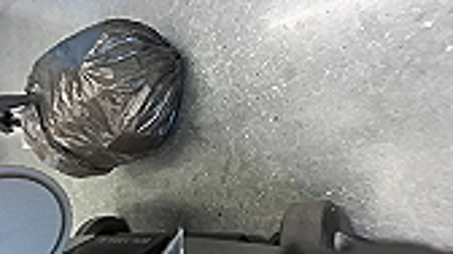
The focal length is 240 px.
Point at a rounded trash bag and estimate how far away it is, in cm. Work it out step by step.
Pixel: (111, 98)
Opposite edges: (72, 35), (134, 159)
Size in the image = sqrt((134 - 72)^2 + (159 - 35)^2) = 139 px
Physical size: about 24.3 cm
Depth = focal length * physical size / size in the image = 240 * 24.3 / 139 = 42.0 cm
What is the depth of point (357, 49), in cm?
34.4
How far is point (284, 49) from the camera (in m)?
0.401
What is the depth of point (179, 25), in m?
0.516
